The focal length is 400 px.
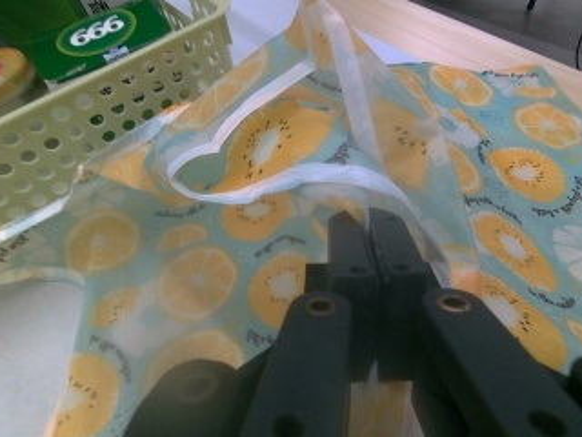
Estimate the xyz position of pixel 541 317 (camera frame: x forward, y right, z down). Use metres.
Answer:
(0.175, 0.117, 0.047)

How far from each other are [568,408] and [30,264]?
256 mm

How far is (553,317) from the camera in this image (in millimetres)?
175

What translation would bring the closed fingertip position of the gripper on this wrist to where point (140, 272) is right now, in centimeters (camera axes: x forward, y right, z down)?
(11.4, -10.1, 2.1)

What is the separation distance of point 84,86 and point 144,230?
0.305ft

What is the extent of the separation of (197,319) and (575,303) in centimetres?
19.0

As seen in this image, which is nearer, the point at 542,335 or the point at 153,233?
the point at 542,335

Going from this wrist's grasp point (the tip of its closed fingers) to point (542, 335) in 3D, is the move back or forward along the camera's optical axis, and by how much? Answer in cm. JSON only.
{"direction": "forward", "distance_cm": 5.7}

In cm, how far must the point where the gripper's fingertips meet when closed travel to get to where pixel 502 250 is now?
13.0

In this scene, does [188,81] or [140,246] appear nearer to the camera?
[140,246]

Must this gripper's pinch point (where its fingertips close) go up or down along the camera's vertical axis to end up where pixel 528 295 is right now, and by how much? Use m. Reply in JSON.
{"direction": "down", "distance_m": 0.029}

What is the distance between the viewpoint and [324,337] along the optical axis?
6.3 centimetres

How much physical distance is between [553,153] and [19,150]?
0.325 metres

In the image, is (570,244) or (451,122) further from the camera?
(451,122)

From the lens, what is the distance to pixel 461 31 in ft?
1.237

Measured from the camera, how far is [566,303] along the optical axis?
18.2 cm

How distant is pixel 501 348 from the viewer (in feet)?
0.186

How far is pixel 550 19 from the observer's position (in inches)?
55.23

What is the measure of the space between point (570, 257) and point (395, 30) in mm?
293

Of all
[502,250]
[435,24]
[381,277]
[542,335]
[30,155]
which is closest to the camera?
[381,277]

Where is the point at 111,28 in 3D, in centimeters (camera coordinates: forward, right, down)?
(27.2, -11.8, -12.6)

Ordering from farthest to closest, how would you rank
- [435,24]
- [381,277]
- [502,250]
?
[435,24]
[502,250]
[381,277]

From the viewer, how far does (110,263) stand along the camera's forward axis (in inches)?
9.03

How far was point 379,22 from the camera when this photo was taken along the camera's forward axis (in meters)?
0.406

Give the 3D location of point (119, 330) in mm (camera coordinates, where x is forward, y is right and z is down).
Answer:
(215, -90, 59)

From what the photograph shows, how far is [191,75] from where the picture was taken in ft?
0.916
